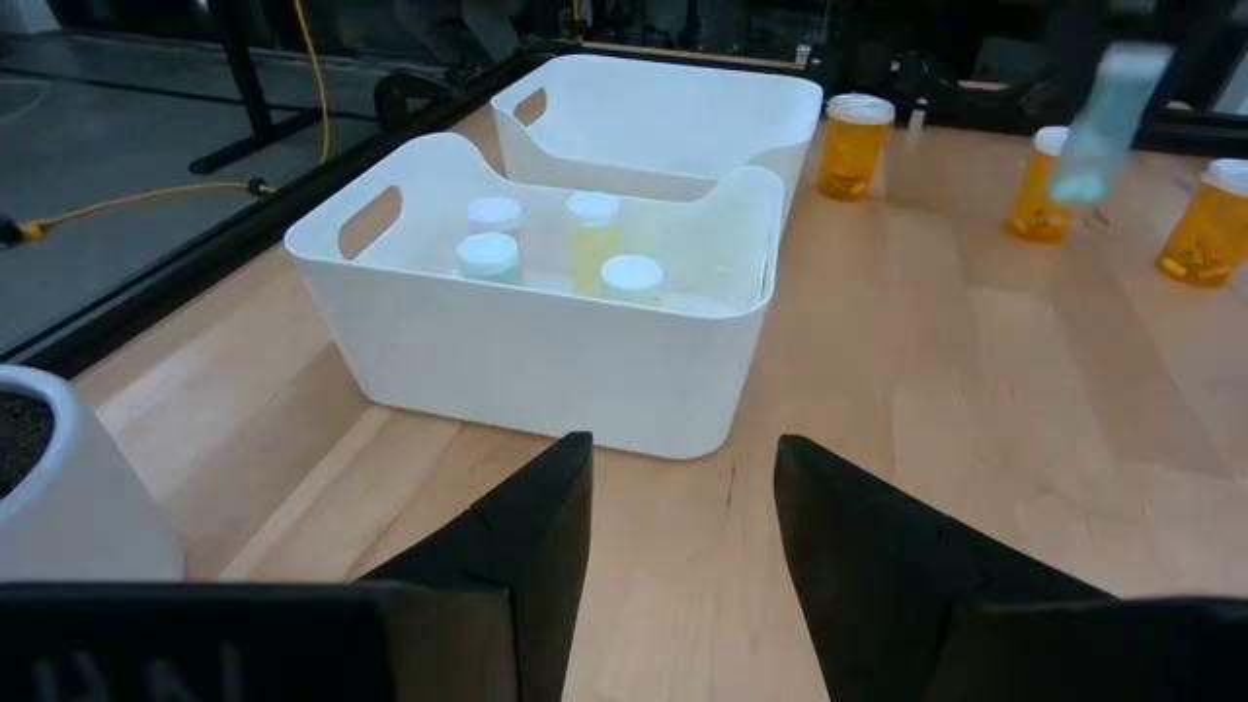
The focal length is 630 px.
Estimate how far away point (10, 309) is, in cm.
159.3
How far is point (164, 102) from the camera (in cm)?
279.6
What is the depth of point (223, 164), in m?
2.30
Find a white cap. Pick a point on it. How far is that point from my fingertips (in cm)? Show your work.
Where the fingertips would meet: pixel (688, 467), depth ~ 11.0 cm
White cap: pixel (488, 252), depth ~ 27.8 cm
Ahead = object depth - fingertip depth = 27.8 - 11.0 = 16.8 cm
Right of the fingertips ~ -7.2 cm
Down from the fingertips ~ -6.5 cm
Straight-line distance = sqrt(ahead**2 + right**2 + down**2) = sqrt(16.8**2 + (-7.2)**2 + (-6.5)**2) = 19.4 cm
